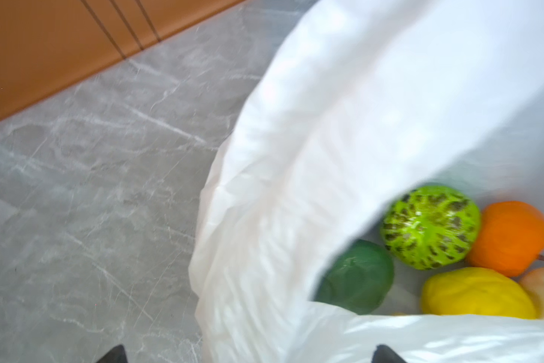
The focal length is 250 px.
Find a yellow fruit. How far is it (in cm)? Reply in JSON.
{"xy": [468, 290], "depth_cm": 19.5}
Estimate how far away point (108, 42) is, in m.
0.442
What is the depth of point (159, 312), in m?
0.300
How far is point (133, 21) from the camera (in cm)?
42.8
